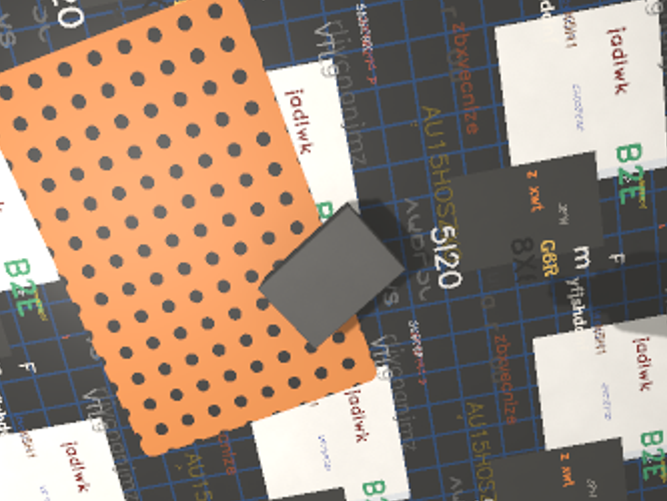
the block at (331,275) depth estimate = 42.2 cm.
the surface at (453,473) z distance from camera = 50.1 cm.
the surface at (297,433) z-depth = 49.6 cm.
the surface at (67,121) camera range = 45.9 cm.
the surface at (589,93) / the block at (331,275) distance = 24.3 cm.
